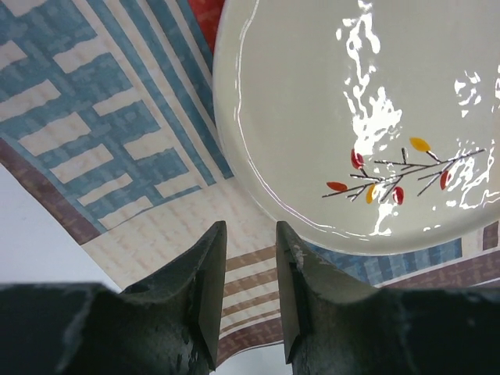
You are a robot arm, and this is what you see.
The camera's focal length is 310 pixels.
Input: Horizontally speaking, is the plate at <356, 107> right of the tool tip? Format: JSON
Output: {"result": true}
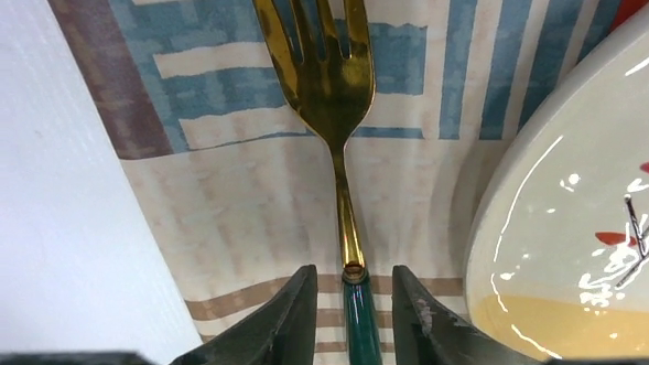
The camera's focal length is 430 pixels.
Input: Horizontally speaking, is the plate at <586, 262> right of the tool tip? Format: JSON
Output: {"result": true}
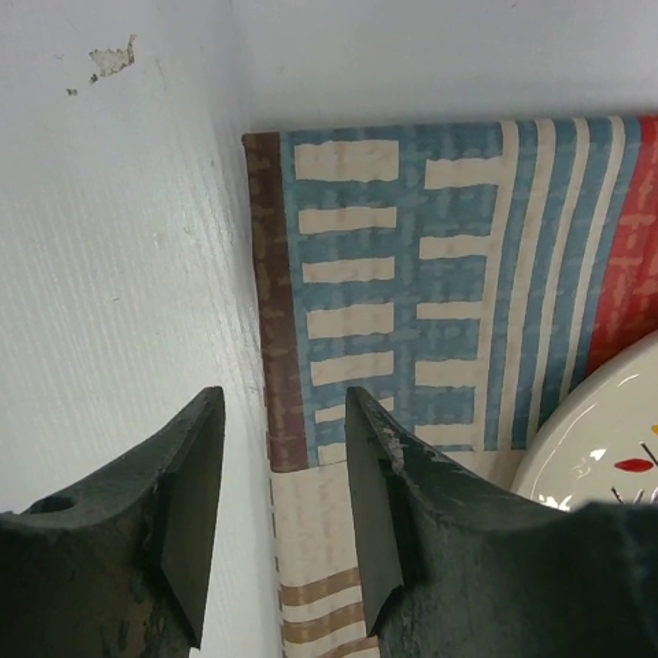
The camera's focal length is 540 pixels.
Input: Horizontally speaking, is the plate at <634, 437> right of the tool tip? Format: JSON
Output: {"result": true}
